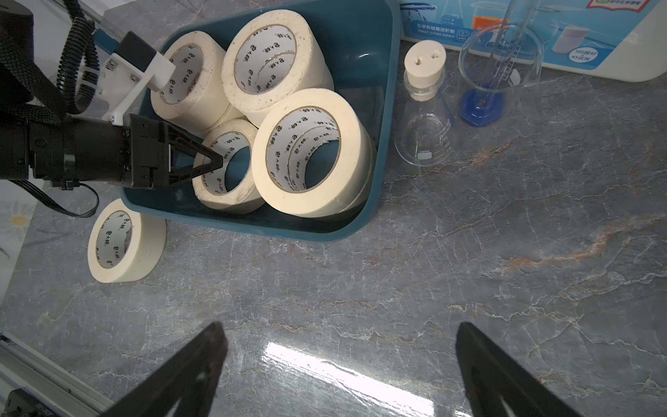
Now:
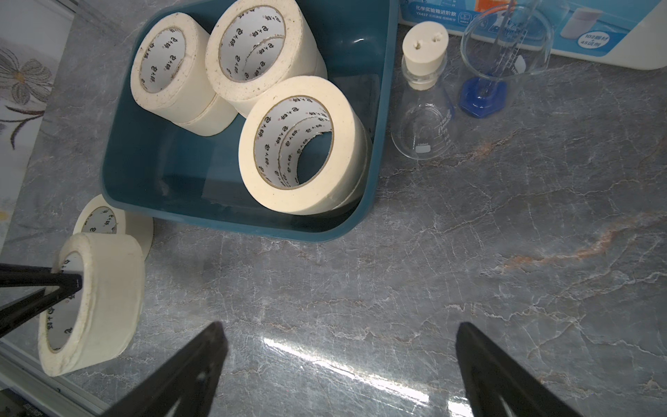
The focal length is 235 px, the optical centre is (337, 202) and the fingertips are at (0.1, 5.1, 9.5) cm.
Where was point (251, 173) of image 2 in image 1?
[262, 178]
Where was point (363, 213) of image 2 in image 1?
[368, 216]
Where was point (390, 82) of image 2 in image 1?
[393, 94]
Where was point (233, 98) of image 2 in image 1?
[246, 108]
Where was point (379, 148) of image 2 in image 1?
[383, 155]
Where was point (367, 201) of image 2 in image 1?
[372, 204]
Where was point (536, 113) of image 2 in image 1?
[532, 122]
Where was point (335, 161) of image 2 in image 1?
[341, 167]
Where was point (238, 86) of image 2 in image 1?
[252, 97]
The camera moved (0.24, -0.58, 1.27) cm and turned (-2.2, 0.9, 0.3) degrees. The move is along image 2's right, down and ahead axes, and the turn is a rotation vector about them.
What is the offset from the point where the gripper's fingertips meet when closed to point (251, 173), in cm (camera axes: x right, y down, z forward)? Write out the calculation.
Same point in image 1: (262, 178)
Lens distortion: small
Without the rotation = (262, 178) rotated by (2.2, -0.9, -0.3) degrees = (257, 169)
Shift in x = 257 − 251 = 6 px, too small to triangulate
Depth by eye ≈ 21.9 cm
Right of the camera ≈ -8.1 cm
Down from the camera ≈ -2.5 cm
From the fingertips = (right, down, depth) − fingertips = (-8.1, -2.5, 21.9) − (0.1, 5.1, 9.5) = (-8.2, -7.6, 12.4) cm
Would closing now pinch that exact spot? no
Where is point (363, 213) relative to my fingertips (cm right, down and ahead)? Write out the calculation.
Same point in image 1: (368, 216)
Lens distortion: small
Without the rotation = (368, 216) rotated by (2.2, -0.9, -0.3) degrees = (364, 207)
Shift in y = 207 − 213 = -6 px, too small to triangulate
Depth by eye ≈ 18.3 cm
Right of the camera = (x − centre x) × depth ÷ focal length = (363 − 337) × 18.3 ÷ 235 = 2.0 cm
Down from the camera = (y − centre y) × depth ÷ focal length = (213 − 202) × 18.3 ÷ 235 = 0.9 cm
From the fingertips = (right, down, depth) − fingertips = (2.0, 0.9, 18.3) − (0.1, 5.1, 9.5) = (1.9, -4.2, 8.8) cm
Would closing now pinch that exact spot? no
